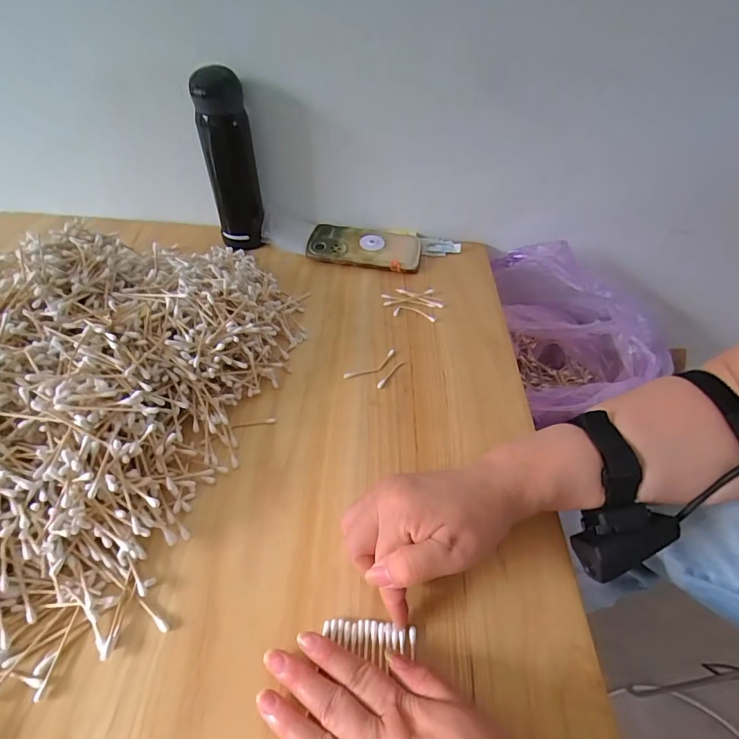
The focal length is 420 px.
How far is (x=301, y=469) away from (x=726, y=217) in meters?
0.743

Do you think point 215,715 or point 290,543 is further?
point 290,543

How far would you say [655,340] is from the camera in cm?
65.0

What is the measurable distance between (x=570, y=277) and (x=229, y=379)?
1.602ft

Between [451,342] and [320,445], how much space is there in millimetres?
211

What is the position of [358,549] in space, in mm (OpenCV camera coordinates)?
(-7, 122, 284)

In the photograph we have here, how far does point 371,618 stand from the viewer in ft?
0.951

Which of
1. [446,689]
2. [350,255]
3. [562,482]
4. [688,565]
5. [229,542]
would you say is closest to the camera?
[446,689]

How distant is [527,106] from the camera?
16.89 inches

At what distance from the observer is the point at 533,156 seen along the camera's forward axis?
526 mm

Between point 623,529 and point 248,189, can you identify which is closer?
point 623,529

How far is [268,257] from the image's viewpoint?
2.062ft

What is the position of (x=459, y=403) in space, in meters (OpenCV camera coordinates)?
(0.095, 0.035, 0.441)

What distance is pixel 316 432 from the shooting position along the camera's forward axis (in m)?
0.400

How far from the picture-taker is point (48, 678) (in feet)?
0.858

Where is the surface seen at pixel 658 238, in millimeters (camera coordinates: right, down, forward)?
(463, -210, 671)

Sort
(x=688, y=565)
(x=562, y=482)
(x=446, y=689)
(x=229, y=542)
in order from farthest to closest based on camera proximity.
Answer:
(x=688, y=565)
(x=229, y=542)
(x=562, y=482)
(x=446, y=689)

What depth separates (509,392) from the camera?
44.8 centimetres

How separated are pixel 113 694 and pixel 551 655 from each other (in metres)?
0.282

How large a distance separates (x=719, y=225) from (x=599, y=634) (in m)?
0.733

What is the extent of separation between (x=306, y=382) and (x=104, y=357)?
18.3cm

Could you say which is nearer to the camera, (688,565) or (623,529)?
(623,529)

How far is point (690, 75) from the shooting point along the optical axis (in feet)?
1.565
